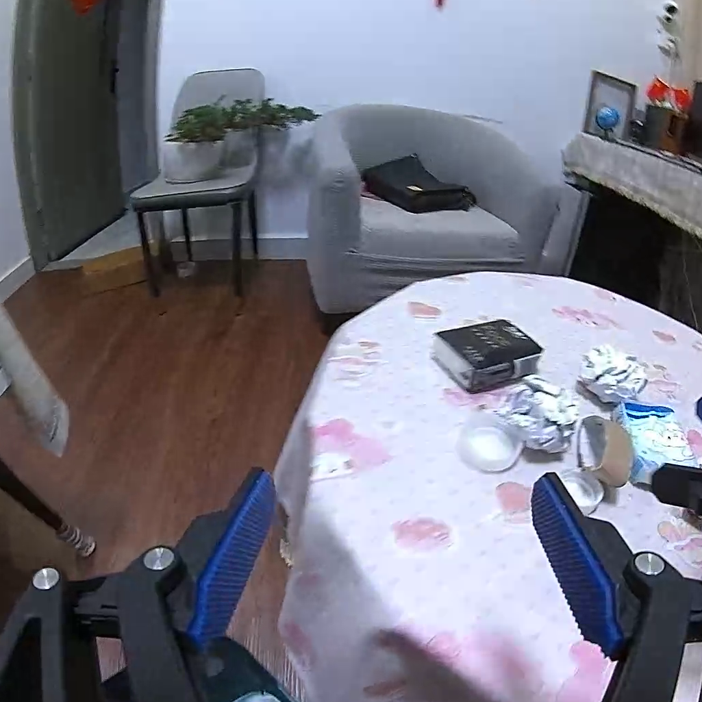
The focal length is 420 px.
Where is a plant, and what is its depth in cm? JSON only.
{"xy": [196, 127], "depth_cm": 100.4}
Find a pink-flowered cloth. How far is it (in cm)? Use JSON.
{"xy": [437, 570], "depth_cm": 18.7}
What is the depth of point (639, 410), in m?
0.28
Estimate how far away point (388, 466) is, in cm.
23.8
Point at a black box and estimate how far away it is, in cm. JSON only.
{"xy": [486, 349], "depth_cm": 30.3}
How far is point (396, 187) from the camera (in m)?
1.24
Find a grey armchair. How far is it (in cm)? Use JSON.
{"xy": [425, 214], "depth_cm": 119.1}
